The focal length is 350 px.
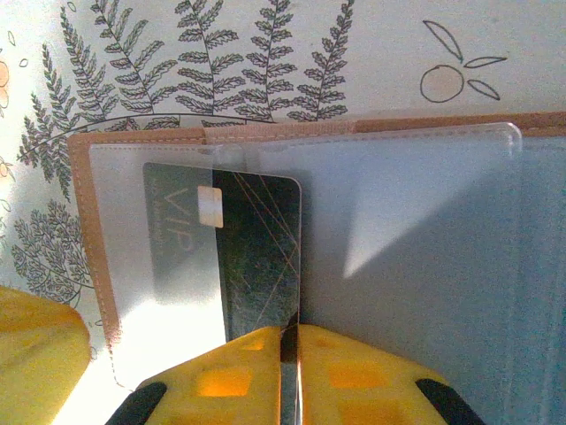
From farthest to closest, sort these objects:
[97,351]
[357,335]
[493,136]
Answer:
[97,351] > [357,335] > [493,136]

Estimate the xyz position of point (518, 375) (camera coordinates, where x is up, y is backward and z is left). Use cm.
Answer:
(-3.6, -7.4, -5.1)

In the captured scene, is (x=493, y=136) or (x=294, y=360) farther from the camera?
(x=294, y=360)

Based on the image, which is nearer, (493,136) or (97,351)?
(493,136)

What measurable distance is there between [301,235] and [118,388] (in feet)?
0.392

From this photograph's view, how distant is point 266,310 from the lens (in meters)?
0.096

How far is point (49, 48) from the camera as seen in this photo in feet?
0.436

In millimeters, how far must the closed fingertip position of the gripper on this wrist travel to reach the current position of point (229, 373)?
26

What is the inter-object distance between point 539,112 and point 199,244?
89mm

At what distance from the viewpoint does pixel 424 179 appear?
75 millimetres

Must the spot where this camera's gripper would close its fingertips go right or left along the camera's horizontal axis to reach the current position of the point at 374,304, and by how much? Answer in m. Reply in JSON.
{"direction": "right", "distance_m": 0.021}

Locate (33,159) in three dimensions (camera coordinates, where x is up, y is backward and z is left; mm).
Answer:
(23, -150, 111)

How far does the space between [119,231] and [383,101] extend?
0.328 feet

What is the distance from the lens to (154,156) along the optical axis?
4.30 inches

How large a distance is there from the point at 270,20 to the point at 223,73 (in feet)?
0.063

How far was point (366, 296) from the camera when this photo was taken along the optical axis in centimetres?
8.6

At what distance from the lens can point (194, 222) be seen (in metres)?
0.104

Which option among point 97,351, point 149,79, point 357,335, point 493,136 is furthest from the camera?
point 97,351

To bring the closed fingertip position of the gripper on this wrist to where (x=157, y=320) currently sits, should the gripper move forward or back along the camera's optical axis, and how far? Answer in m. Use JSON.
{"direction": "forward", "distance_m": 0.029}

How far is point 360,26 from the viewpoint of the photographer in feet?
0.260

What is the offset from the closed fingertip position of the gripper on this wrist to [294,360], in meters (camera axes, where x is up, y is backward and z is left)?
(-0.005, -0.002, -0.001)

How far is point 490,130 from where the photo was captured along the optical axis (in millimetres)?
68

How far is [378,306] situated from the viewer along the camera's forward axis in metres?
0.085

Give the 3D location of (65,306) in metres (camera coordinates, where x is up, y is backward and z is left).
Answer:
(-0.032, -0.116, 0.074)

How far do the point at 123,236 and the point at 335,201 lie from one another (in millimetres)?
82

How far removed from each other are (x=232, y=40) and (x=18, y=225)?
14.5 centimetres
